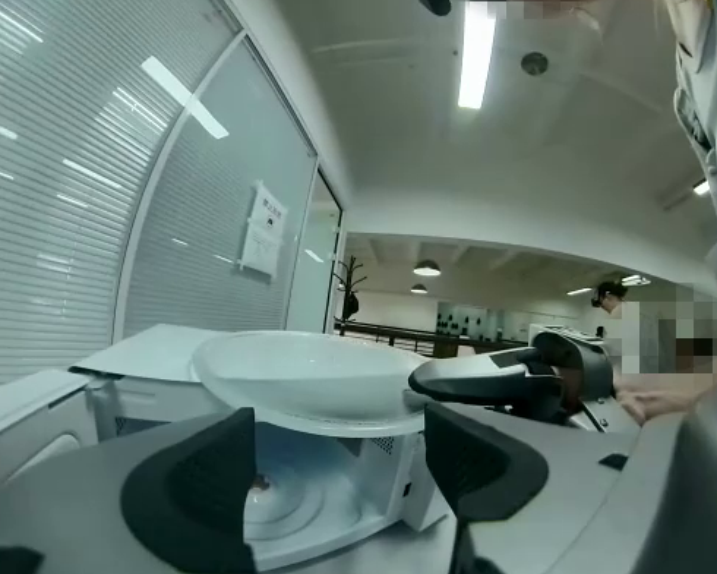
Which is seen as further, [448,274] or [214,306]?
[448,274]

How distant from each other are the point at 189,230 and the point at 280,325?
860 mm

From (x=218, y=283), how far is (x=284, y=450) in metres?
0.808

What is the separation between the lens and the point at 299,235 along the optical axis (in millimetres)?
1562

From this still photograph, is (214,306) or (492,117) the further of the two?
(492,117)

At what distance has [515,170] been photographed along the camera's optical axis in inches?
92.58

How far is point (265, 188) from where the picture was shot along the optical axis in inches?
44.61

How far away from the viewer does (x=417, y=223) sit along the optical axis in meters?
2.469

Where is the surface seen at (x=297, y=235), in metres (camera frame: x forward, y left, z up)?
(1.542, 0.433, 0.378)

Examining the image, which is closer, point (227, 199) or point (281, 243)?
point (227, 199)

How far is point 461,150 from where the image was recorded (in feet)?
8.268

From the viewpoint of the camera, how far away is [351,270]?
2376mm

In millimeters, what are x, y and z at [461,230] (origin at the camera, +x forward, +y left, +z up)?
(2367, -1160, 640)

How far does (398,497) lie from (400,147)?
3271 mm

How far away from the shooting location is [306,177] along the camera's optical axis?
1.568 meters

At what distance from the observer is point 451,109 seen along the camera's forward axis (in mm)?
2041

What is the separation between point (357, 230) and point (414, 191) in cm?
84.0
